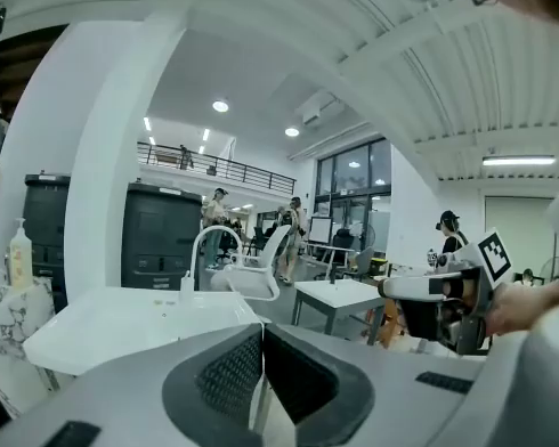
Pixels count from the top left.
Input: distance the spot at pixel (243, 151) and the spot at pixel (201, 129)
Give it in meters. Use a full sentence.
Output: The vector from the spot at pixel (243, 151) to the spot at pixel (201, 129) has a length of 2.001 meters.
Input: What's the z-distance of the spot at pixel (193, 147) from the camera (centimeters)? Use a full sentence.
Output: Measured from the camera, the spot at pixel (193, 147) is 631.7 centimeters away.
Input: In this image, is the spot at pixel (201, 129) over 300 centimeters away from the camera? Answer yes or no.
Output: yes
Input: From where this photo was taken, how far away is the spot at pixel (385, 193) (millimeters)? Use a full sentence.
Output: The spot at pixel (385, 193) appears at a camera distance of 5046 millimeters.
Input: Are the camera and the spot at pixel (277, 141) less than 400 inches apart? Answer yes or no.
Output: yes
